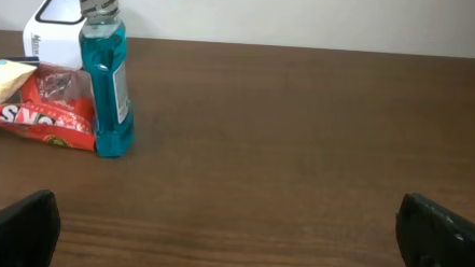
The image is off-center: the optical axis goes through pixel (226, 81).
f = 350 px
Report the 3D vector pointing from the gripper's fingertips to the Listerine bottle. Axes: x right, y down, z forward. Units: millimeters. [-104, -74, 202]
